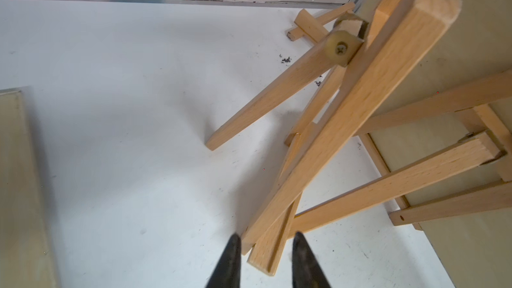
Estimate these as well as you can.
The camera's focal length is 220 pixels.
You're looking through the wrist camera. How would you move to aim straight at the plywood board near (6, 283)? 19.8cm left; 9.3cm down.
What's the z-distance of the plywood board near (6, 283) from the camera? Around 16.7cm.
